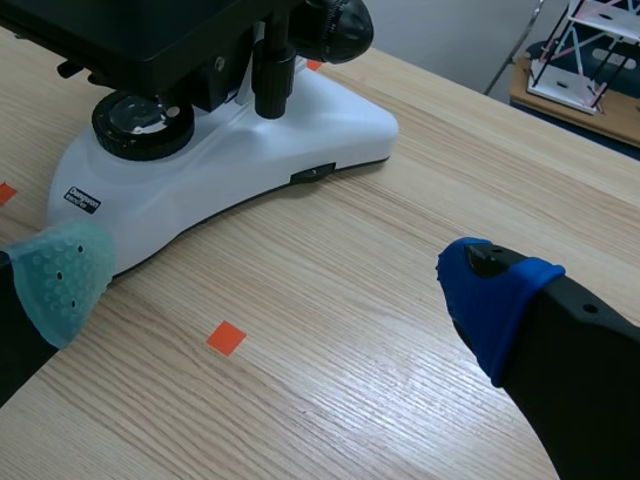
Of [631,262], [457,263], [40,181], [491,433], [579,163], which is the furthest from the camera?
[579,163]

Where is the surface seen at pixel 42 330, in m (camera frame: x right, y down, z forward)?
(-0.059, 0.019, 0.096)

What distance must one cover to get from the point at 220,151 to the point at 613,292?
33.0 cm

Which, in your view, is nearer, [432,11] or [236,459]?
[236,459]

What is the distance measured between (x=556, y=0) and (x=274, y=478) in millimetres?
1330

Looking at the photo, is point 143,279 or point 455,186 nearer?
point 143,279

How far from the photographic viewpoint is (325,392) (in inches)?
11.62

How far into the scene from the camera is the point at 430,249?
375 mm

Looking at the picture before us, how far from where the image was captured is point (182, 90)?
11.09 inches

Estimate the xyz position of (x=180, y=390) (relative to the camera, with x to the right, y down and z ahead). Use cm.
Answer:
(-8.7, 9.4, 28.3)

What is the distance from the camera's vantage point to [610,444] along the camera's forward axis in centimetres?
7.2

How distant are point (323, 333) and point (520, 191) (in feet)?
0.787

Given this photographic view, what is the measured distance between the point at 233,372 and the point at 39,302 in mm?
214

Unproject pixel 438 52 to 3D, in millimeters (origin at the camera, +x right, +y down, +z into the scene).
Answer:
(349, -553, 1356)

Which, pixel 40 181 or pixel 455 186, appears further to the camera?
pixel 455 186

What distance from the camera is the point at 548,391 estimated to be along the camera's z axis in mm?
86

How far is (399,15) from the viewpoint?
1303 millimetres

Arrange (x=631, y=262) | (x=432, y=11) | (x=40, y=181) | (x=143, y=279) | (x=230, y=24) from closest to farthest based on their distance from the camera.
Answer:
(x=230, y=24) < (x=143, y=279) < (x=40, y=181) < (x=631, y=262) < (x=432, y=11)

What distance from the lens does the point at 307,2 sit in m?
0.271

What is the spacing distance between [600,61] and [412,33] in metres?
0.493

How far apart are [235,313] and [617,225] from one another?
0.351 meters

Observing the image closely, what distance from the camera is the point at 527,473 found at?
11.15 inches

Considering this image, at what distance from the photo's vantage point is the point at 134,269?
0.325m
